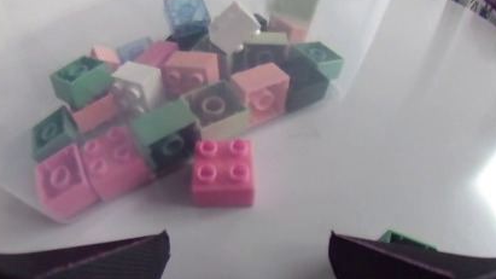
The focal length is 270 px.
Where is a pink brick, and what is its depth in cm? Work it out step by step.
Pixel: (223, 170)
Opposite edges: (222, 140), (222, 205)
Size in the image = 205 − 140 = 65 px
Physical size ≈ 3.5 cm
Distance = focal length × physical size / size in the image = 270 × 3.5 / 65 = 14.5 cm
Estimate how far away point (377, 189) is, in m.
0.15
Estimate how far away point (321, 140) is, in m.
0.18
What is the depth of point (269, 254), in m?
0.13
